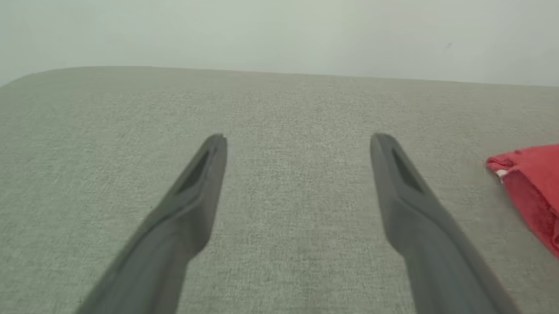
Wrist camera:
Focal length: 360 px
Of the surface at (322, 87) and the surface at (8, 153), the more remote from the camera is the surface at (322, 87).
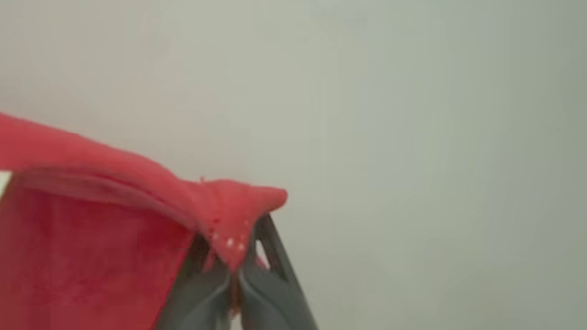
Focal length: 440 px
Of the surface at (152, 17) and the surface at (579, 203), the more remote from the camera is the surface at (579, 203).
